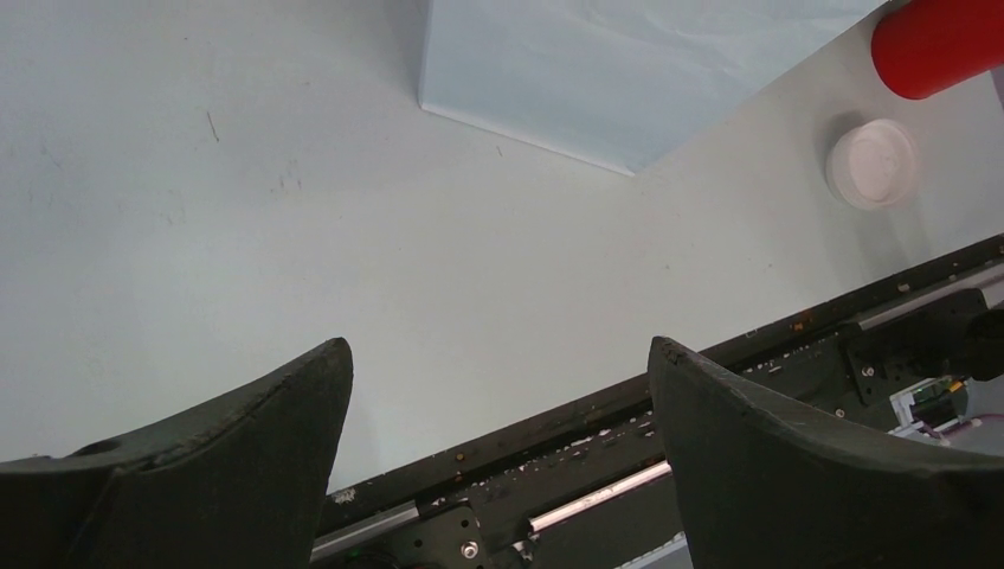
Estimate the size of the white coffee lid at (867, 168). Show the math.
True size: about 9.9 cm
Edges: (828, 183), (915, 150)
Apparent size = sqrt((915 - 828)^2 + (183 - 150)^2) = 93 px
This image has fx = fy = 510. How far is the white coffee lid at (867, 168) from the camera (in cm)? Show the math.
Distance = focal length * true size / apparent size = 510 * 9.9 / 93 = 54.3 cm
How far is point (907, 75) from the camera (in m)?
0.56
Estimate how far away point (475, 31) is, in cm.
31.9
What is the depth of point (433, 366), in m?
0.44
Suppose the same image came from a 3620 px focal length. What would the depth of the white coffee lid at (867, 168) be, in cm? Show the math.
Distance = focal length * true size / apparent size = 3620 * 9.9 / 93 = 385.4 cm
